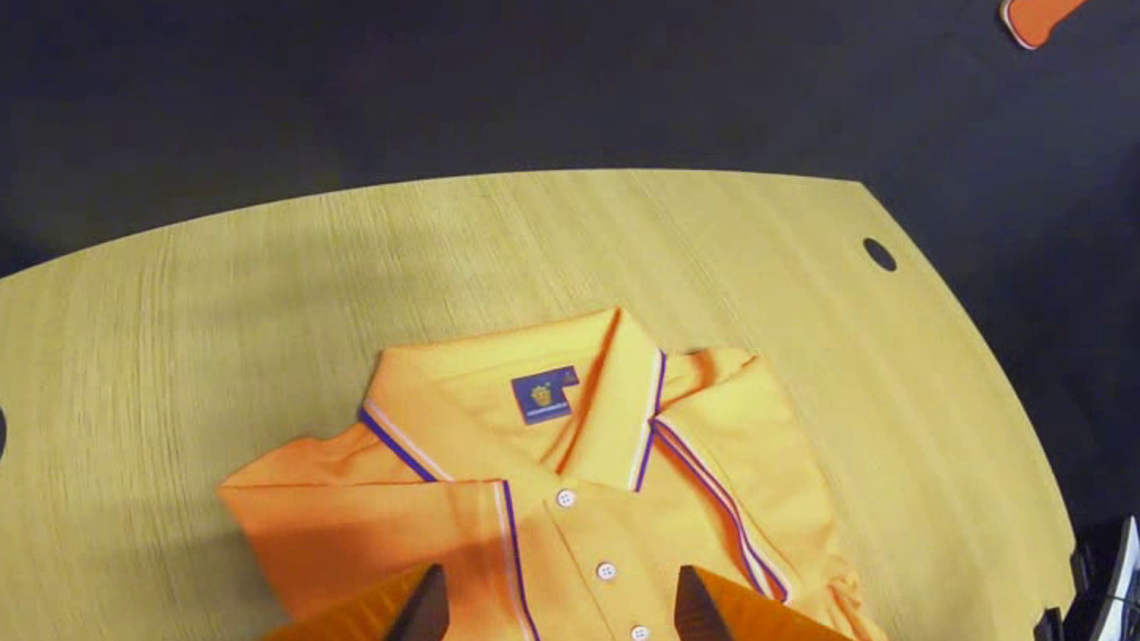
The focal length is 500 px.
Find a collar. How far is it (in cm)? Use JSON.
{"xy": [435, 433], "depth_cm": 26.2}
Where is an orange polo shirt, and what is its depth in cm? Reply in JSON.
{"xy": [569, 460], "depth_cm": 27.7}
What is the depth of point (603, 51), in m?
0.286
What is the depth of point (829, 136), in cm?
46.9
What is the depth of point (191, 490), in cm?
21.1
